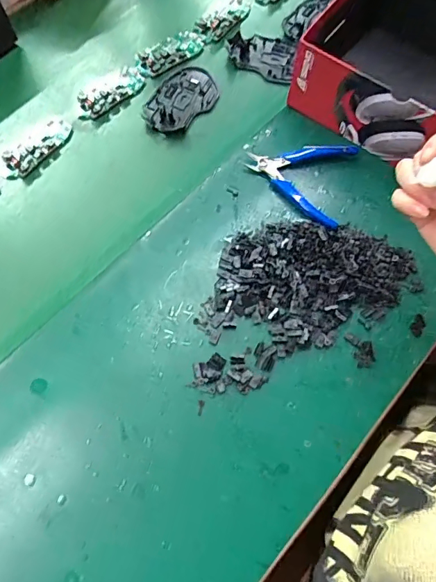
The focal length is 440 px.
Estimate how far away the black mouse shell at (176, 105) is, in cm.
55.3
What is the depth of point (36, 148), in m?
0.516
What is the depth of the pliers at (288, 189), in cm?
49.6
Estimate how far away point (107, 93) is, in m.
0.552
